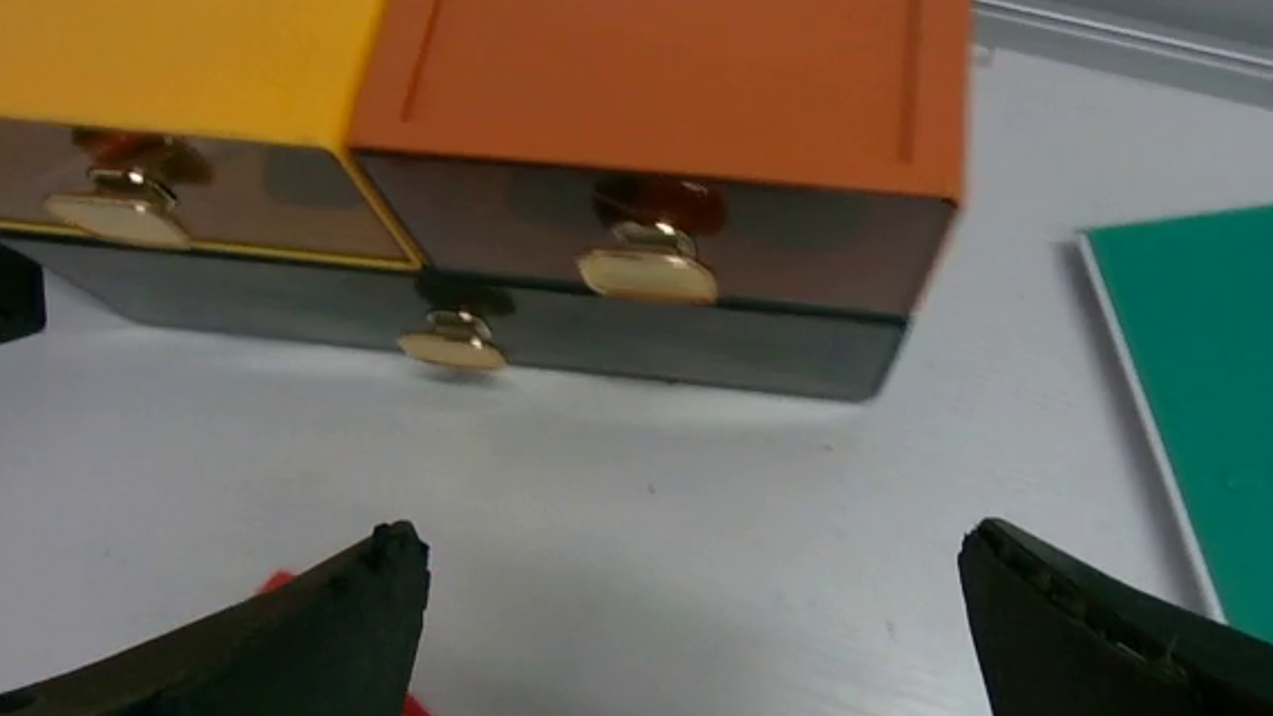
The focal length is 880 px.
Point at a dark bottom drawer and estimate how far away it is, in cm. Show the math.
Location: (732, 345)
Edge pixels: (66, 278), (892, 361)
Size in pixels = √((892 - 66)² + (361 - 278)²) = 830 px
Real size ≈ 31.9 cm
Distance from the camera = focal length · real size / size in pixels = 880 · 31.9 / 830 = 33.8 cm
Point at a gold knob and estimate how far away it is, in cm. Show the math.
Location: (455, 341)
Edge pixels: (399, 341), (491, 341)
Size in pixels = 491 - 399 = 92 px
Real size ≈ 3.4 cm
Distance from the camera = focal length · real size / size in pixels = 880 · 3.4 / 92 = 32.5 cm
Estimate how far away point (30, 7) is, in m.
0.246
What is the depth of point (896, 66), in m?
0.234
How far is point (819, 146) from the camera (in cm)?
22.7
